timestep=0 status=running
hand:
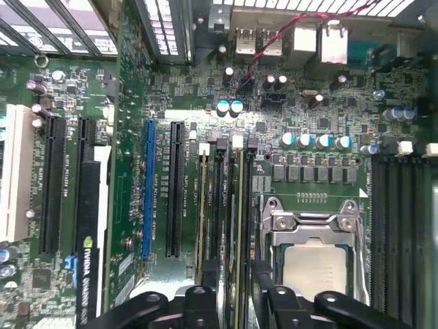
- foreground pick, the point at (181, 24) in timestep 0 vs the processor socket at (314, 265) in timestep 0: The point at (181, 24) in timestep 0.
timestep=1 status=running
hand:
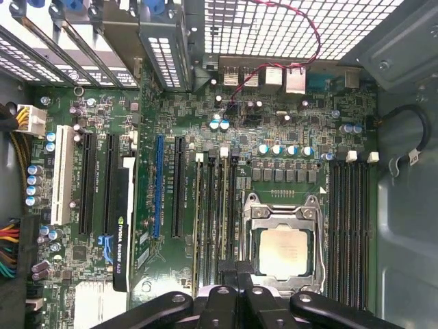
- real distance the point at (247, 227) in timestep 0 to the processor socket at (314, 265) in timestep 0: 0.052 m.
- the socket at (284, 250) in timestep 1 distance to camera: 0.242 m.
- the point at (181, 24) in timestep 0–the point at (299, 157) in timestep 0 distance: 0.115 m.
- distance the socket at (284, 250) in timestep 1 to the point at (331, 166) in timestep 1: 0.090 m.
